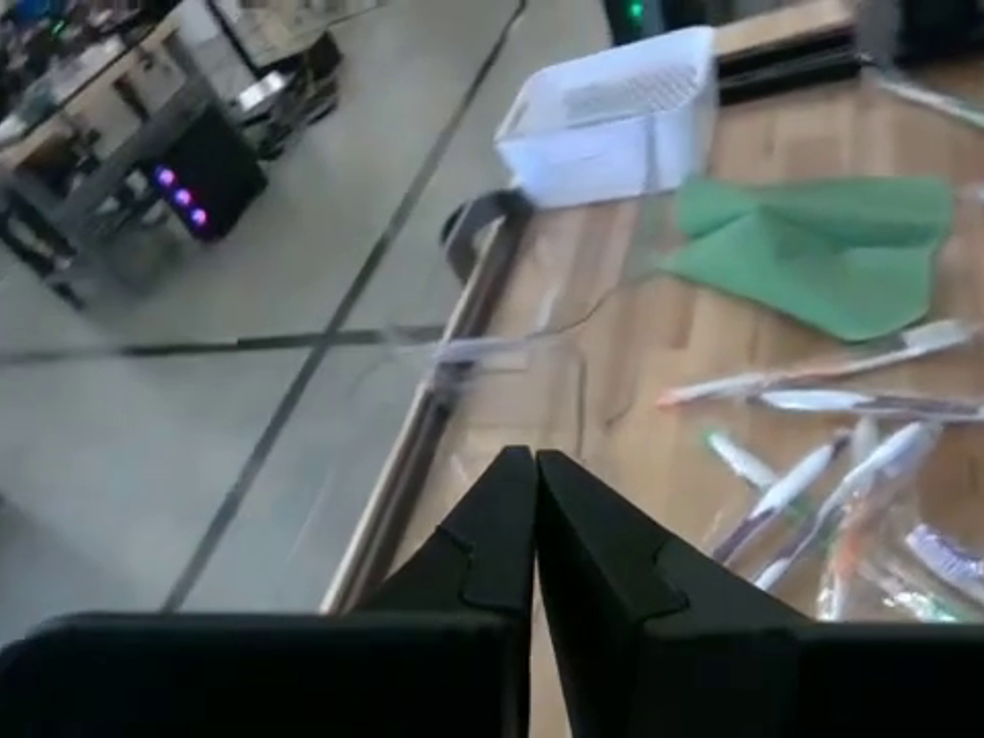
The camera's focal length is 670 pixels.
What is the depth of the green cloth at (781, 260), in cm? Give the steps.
Real span ≈ 19.2 cm
Edges: (663, 260), (931, 260)
Span in the image = 931 - 663 = 268 px
Distance = focal length × real span / span in the image = 670 × 19.2 / 268 = 48.0 cm
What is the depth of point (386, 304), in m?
2.465
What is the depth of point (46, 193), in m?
3.154
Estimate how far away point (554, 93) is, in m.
0.719
